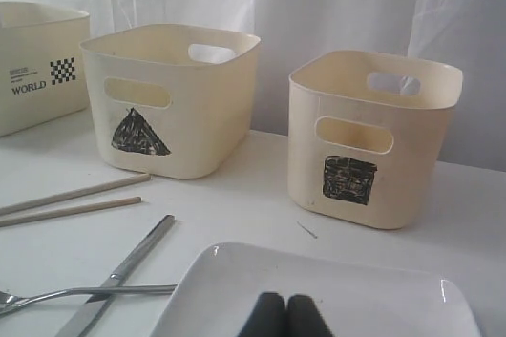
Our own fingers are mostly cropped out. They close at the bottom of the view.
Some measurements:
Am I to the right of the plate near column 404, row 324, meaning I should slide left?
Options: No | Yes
No
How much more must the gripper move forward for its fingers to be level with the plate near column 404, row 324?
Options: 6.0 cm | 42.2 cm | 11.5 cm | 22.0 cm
22.0 cm
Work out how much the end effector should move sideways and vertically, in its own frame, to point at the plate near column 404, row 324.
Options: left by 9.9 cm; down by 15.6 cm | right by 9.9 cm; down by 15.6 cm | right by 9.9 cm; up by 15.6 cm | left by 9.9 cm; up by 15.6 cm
right by 9.9 cm; down by 15.6 cm
